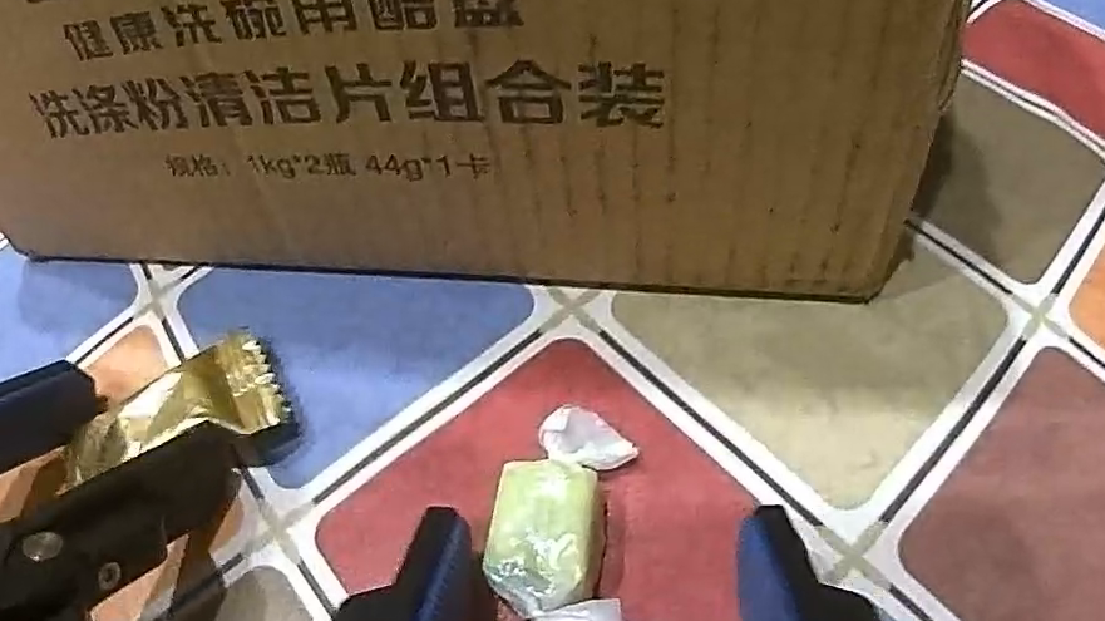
Verify: width of the pale green snack > 4 cm?
a: Yes
b: No
Answer:
b: No
